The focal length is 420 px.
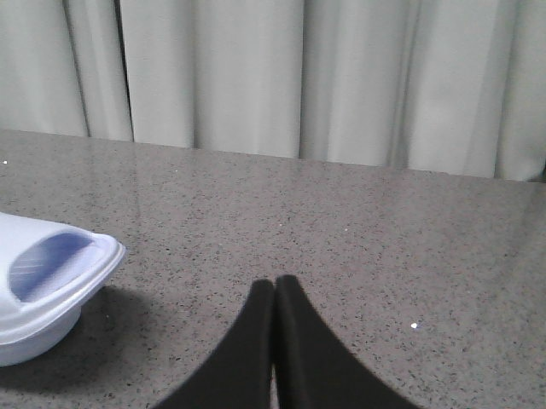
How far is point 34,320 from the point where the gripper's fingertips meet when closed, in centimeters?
17.2

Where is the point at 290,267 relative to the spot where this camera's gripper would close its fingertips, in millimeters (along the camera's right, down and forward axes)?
(13, 37, 283)

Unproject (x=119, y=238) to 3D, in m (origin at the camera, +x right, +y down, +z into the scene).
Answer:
(-0.159, 0.043, 0.426)

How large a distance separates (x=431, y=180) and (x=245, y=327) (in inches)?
22.47

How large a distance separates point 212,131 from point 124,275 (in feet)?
1.14

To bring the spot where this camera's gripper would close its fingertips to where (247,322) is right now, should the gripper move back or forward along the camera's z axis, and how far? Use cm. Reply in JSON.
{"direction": "back", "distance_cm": 2.9}

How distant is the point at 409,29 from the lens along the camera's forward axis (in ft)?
1.92

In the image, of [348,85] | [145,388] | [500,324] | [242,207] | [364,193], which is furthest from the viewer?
[348,85]

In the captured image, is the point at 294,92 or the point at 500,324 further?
the point at 294,92

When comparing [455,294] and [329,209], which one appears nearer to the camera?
[455,294]

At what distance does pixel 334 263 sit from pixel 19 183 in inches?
15.69

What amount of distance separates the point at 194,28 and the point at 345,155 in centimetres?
29.1

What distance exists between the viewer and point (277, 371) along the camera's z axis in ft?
0.30

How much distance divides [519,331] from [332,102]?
1.284ft

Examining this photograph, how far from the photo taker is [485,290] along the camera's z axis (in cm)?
38.8

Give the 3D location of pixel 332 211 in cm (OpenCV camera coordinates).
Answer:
(6.8, 1.9, 50.5)

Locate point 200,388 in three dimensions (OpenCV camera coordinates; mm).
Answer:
(-12, 31, 66)

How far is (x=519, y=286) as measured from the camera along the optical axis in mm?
397

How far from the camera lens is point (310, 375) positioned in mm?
69

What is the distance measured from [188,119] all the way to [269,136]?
12.9 cm

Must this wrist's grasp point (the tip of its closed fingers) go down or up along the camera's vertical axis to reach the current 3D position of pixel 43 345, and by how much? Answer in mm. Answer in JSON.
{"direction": "down", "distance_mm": 67}

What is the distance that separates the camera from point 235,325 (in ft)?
0.29

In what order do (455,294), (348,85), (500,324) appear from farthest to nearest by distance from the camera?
(348,85)
(455,294)
(500,324)

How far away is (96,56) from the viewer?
24.39 inches

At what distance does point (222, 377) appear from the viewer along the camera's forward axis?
0.228 feet

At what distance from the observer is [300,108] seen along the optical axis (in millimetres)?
631
